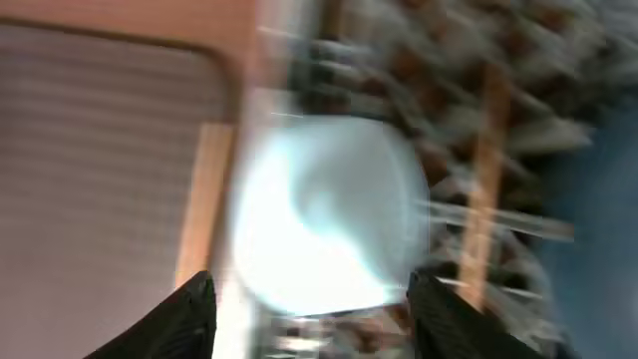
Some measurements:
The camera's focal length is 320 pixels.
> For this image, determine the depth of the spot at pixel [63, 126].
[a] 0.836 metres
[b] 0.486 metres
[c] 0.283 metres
c
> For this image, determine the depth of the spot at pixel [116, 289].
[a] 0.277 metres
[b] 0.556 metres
a
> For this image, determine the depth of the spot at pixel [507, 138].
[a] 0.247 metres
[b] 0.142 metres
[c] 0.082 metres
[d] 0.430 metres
a
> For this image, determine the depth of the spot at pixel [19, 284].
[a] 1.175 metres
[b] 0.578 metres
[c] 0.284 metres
c
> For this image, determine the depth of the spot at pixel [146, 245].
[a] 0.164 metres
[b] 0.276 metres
b
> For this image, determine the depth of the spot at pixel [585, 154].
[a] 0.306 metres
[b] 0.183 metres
b
